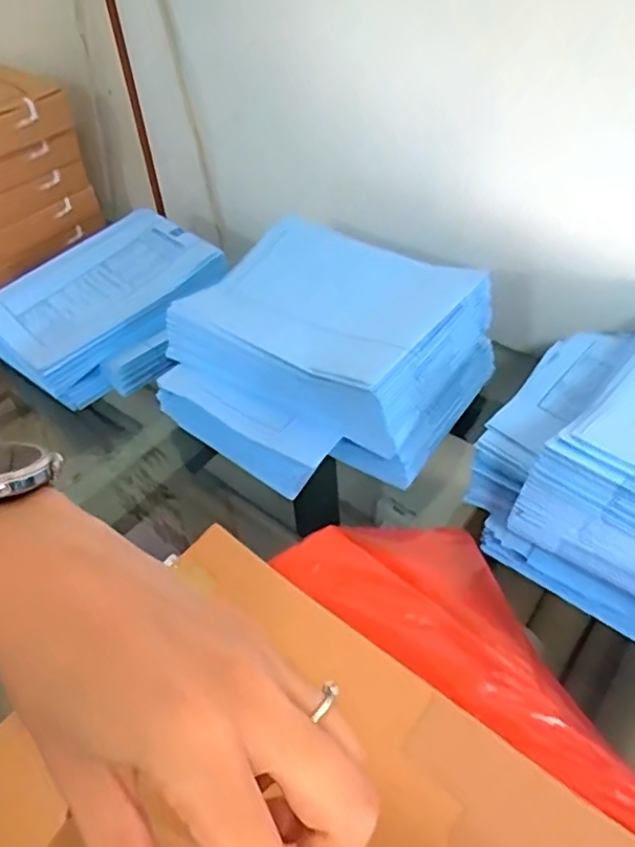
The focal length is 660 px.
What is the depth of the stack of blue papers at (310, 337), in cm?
72.5
